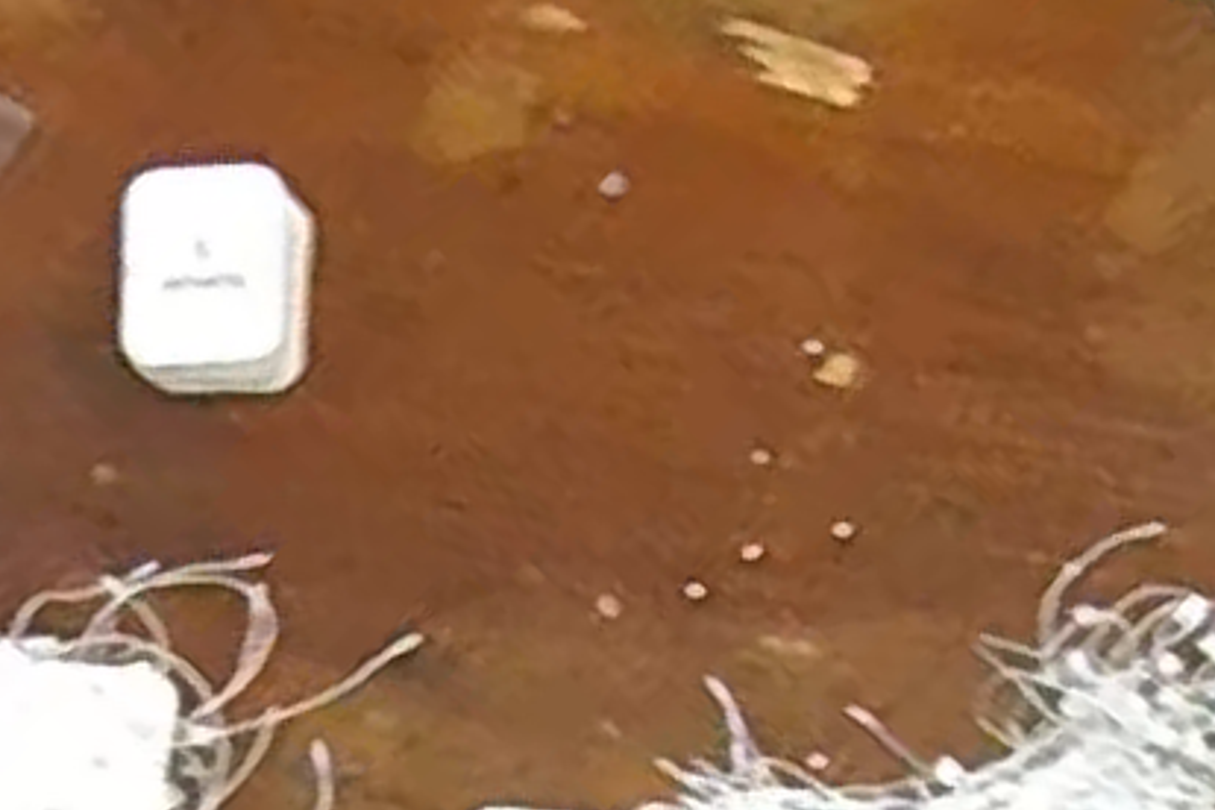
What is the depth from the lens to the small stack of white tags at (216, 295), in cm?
66.0
